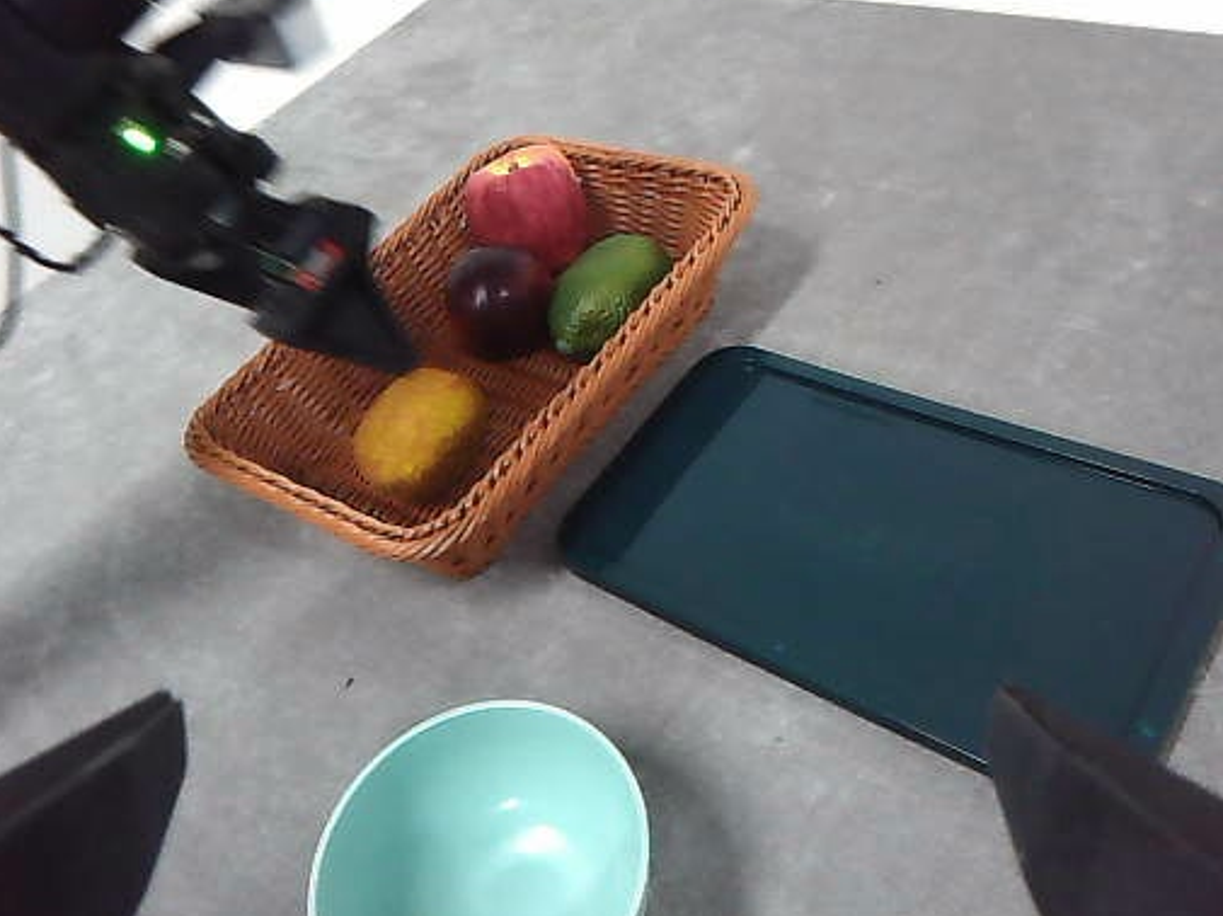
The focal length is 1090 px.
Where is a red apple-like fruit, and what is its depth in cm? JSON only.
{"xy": [526, 199], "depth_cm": 60.9}
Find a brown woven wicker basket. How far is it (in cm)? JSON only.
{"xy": [272, 430], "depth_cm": 58.9}
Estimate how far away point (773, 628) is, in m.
0.465
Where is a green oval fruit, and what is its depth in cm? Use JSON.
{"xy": [611, 277], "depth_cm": 56.7}
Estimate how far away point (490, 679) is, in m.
0.487
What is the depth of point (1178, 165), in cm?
61.0
